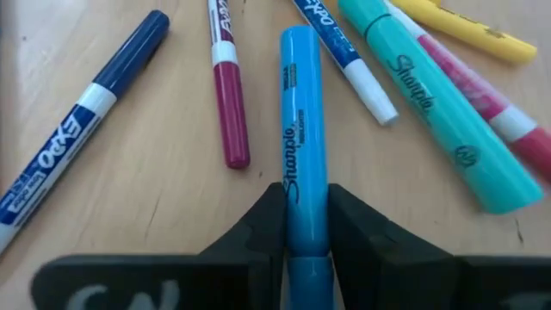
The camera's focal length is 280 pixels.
Prompt: If the arm was aimed at the light blue highlighter at (305, 141) but stopped at the teal highlighter at (439, 116), on which side of its target did it miss, left or right?
Response: Right

Prompt: If a level laser beam moves downward across the image from its top, which of the light blue highlighter at (305, 141) or the dark red marker at (225, 86) does it cross first?
Response: The dark red marker

Prompt: If this image were a map with north pointing up, which of the light blue highlighter at (305, 141) or the dark red marker at (225, 86) would lie further north?
Response: The dark red marker

Prompt: To push the teal highlighter at (439, 116) away from the light blue highlighter at (305, 141), should I put my hand on the left or right side of the teal highlighter at (439, 116), as seen from the camera?
Response: Left

